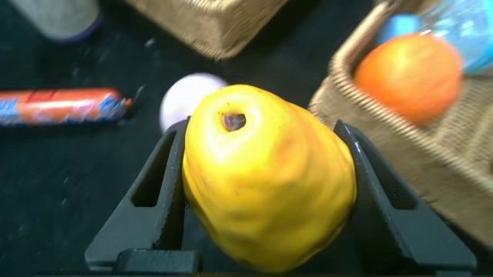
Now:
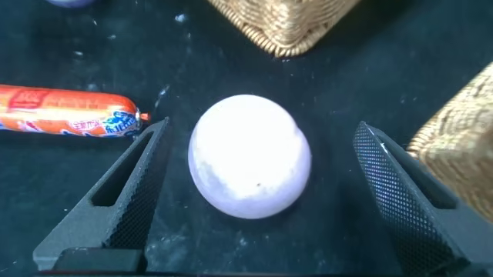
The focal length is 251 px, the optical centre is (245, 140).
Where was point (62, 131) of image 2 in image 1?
[66, 117]
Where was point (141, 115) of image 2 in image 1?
[125, 101]
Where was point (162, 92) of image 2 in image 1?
[139, 90]
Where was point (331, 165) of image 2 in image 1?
hidden
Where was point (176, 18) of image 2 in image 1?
[147, 43]
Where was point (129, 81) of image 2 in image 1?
[114, 86]
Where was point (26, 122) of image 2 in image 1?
[39, 112]
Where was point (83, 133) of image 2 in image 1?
[82, 117]
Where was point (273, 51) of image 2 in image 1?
[213, 56]
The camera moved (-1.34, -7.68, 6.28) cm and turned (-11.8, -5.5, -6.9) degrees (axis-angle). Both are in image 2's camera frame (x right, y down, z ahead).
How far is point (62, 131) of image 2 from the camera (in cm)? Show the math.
Same point in image 1: (66, 117)
Lens distortion: small
Corrected for the turn = (66, 117) rotated by (11.8, 5.5, 6.9) degrees = (100, 46)
Shift in y = 46 - 131 = -85 px
Pixels from centre = 46 - 140 = -94 px
Depth = (focal length · move down - pixels from centre · move ahead) / shift = (251 · (-7.68) - (-94) · 6.28) / (-85) = (-1927.68 - (-590.32)) / (-85) = -1337.36 / (-85) = 15.7 cm
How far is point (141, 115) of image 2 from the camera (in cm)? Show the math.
Same point in image 1: (125, 101)
Lens distortion: small
Corrected for the turn = (125, 101) rotated by (11.8, 5.5, 6.9) degrees = (156, 35)
Shift in y = 35 - 115 = -80 px
Pixels from centre = 35 - 140 = -105 px
Depth = (focal length · move down - pixels from centre · move ahead) / shift = (251 · (-7.68) - (-105) · 6.28) / (-80) = (-1927.68 - (-659.4)) / (-80) = -1268.28 / (-80) = 15.9 cm
